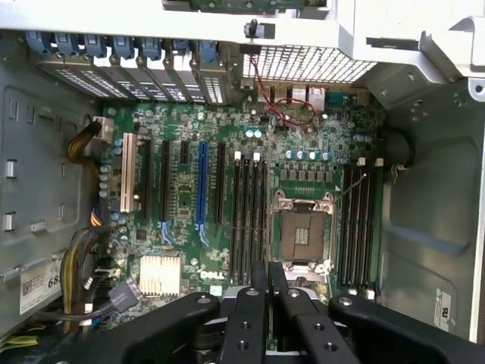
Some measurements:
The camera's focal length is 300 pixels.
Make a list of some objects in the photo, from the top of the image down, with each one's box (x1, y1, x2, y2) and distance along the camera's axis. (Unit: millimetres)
- thin red wire: [250, 55, 316, 127]; 334 mm
- green computer motherboard: [100, 93, 384, 328]; 336 mm
- black yellow cable bundle: [67, 121, 102, 177]; 270 mm
- black RAM slot: [159, 140, 171, 221]; 333 mm
- black RAM slot: [141, 140, 154, 220]; 334 mm
- black RAM slot: [180, 141, 189, 165]; 334 mm
- blue expansion slot: [195, 142, 208, 230]; 333 mm
- black RAM slot: [214, 143, 226, 224]; 336 mm
- black RAM slot: [237, 159, 250, 284]; 338 mm
- black RAM slot: [230, 161, 240, 284]; 337 mm
- black RAM slot: [257, 161, 267, 260]; 339 mm
- black RAM slot: [246, 163, 260, 271]; 338 mm
- black RAM slot: [337, 168, 352, 285]; 343 mm
- black RAM slot: [355, 168, 369, 286]; 344 mm
- black RAM slot: [350, 168, 363, 284]; 340 mm
- black RAM slot: [346, 169, 359, 284]; 342 mm
- black RAM slot: [364, 171, 382, 283]; 340 mm
- black yellow cable bundle: [61, 229, 98, 333]; 260 mm
- black cable connector: [33, 278, 142, 322]; 334 mm

